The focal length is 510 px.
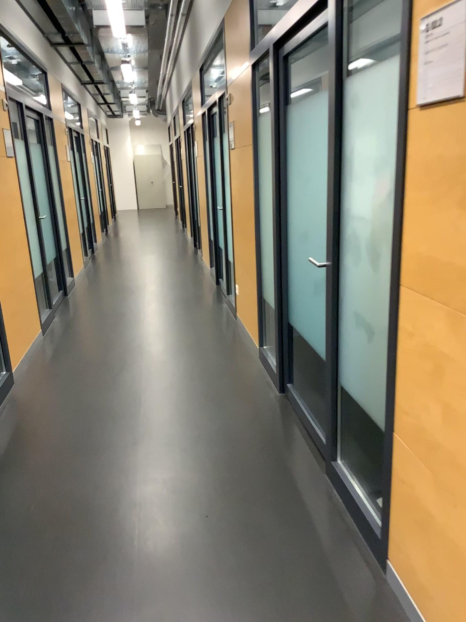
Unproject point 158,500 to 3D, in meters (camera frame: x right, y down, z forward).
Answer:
(-0.33, 0.88, 2.31)

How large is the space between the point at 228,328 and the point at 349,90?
9.79 ft

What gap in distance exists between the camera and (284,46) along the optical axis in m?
2.71

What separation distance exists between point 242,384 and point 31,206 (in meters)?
2.63

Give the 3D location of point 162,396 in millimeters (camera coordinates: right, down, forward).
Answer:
(-452, 598, 3352)

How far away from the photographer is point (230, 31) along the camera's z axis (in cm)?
388

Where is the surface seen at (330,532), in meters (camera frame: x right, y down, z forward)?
(0.39, 0.91, 2.07)

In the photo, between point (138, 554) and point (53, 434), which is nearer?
point (138, 554)

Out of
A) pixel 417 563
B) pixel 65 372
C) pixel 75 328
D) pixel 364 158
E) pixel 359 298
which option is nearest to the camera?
pixel 417 563

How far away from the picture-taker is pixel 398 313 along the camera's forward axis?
5.12 ft

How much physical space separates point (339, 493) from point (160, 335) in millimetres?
2589

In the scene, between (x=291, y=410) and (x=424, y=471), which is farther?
(x=291, y=410)

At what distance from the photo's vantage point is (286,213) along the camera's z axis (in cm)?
312

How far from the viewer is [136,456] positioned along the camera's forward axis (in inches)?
105

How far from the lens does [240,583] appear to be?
72.3 inches

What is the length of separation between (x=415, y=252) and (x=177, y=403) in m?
2.13

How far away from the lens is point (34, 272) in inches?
182

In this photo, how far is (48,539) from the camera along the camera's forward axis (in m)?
2.09

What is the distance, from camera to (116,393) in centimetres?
341

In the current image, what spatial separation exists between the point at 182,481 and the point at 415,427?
4.26 ft

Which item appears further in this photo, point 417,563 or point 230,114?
point 230,114

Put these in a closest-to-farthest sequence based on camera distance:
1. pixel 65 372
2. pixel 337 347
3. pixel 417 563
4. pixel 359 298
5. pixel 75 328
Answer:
pixel 417 563 → pixel 359 298 → pixel 337 347 → pixel 65 372 → pixel 75 328

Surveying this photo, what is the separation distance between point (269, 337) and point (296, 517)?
57.1 inches
